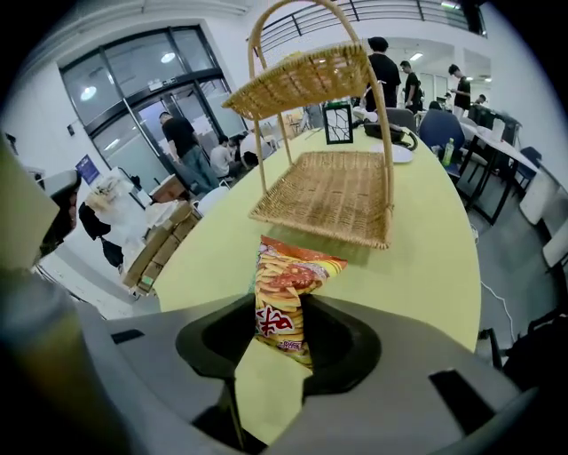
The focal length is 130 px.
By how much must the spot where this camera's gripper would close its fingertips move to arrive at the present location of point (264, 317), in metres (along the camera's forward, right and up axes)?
(-0.019, -0.005, -0.012)

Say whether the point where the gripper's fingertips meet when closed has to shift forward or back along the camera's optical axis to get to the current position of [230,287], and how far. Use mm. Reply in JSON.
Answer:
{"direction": "forward", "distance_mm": 110}

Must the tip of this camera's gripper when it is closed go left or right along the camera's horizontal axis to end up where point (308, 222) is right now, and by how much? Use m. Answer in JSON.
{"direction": "right", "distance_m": 0.053}

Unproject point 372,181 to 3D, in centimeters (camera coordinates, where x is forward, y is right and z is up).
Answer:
(23.8, 18.6, 9.7)

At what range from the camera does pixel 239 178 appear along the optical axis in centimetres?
263.8

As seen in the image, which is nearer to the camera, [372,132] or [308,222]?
[308,222]

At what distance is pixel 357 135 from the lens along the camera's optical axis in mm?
509

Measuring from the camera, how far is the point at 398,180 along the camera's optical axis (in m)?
0.248

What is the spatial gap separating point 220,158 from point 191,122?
131.8 cm

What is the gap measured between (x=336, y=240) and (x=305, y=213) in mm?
74

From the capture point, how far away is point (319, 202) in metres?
0.255

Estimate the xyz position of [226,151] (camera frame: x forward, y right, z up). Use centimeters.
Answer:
(230.2, -107.1, 150.7)

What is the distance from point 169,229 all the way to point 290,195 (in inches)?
68.40

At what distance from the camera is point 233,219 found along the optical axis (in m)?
0.348

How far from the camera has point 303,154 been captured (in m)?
0.342

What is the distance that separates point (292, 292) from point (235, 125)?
430.6 centimetres

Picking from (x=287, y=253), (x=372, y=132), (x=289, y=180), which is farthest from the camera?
(x=372, y=132)

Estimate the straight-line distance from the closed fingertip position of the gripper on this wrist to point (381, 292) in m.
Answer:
0.142

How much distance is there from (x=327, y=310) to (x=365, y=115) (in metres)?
0.837

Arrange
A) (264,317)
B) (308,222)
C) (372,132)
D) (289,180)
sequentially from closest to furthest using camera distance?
(264,317) < (308,222) < (289,180) < (372,132)

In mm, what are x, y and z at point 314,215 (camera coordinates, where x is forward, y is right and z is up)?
(235, 59, 24)

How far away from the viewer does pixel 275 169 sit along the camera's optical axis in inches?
19.17

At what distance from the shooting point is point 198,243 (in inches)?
12.97

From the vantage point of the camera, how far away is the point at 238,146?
8.249 ft

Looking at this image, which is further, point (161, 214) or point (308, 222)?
point (161, 214)

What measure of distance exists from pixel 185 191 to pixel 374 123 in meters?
2.963

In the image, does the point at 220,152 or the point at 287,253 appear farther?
the point at 220,152
